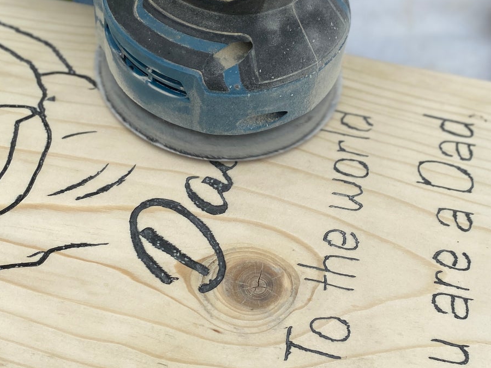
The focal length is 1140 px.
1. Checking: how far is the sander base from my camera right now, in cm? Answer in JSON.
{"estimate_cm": 59.0}
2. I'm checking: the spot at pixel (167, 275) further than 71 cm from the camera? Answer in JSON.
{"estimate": false}
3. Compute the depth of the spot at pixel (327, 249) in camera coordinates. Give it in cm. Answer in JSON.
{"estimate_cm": 57.1}
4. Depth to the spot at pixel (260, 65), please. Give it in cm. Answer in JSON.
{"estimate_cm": 55.1}
